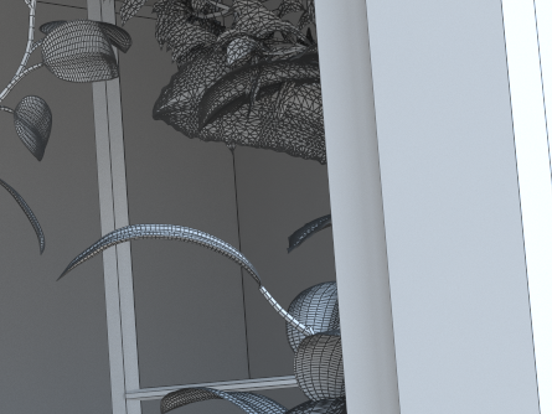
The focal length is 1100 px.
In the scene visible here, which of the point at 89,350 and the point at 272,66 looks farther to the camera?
the point at 89,350

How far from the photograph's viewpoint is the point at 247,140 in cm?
166

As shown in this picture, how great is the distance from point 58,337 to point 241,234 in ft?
6.32

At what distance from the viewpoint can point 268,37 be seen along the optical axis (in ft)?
5.27

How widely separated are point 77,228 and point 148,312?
900 millimetres

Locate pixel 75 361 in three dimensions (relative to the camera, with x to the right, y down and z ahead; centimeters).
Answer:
(-150, 116, 835)

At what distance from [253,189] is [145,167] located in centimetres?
96

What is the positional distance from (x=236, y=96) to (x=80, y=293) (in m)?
7.11

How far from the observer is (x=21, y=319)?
8.11 meters

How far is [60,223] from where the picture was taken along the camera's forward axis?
841 cm

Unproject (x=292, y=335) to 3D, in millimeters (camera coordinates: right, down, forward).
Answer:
(15, 114, 979)

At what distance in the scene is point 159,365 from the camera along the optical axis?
883cm

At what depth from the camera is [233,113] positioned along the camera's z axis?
5.33 ft

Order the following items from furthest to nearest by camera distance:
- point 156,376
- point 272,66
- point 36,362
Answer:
point 156,376
point 36,362
point 272,66

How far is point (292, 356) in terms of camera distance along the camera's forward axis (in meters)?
8.99

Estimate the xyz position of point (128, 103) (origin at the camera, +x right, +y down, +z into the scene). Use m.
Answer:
(-1.18, -0.83, 8.94)

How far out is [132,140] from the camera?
8919 mm

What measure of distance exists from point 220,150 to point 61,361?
2.31 metres

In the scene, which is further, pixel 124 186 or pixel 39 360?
pixel 39 360

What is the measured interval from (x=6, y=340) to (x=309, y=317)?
24.1 ft

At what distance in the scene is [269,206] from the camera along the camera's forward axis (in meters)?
9.21

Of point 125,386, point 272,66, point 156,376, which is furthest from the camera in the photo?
point 156,376

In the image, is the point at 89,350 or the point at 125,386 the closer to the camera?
the point at 125,386
